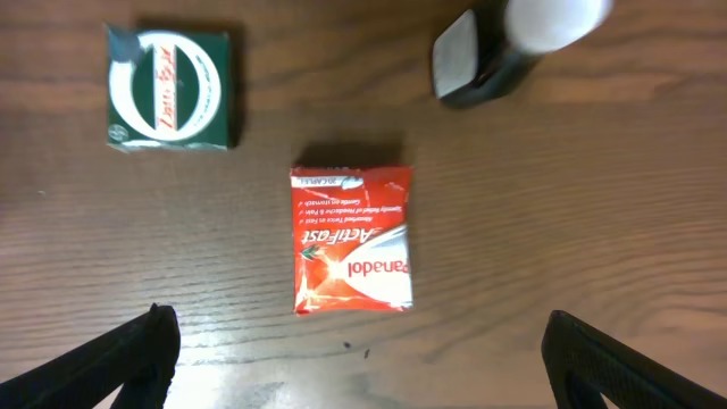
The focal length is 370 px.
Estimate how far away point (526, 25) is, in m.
0.143
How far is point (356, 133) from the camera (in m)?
0.239
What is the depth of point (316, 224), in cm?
20.6
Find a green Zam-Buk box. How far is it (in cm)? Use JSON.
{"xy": [167, 64], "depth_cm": 19.3}
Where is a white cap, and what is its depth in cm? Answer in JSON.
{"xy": [546, 23], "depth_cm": 13.9}
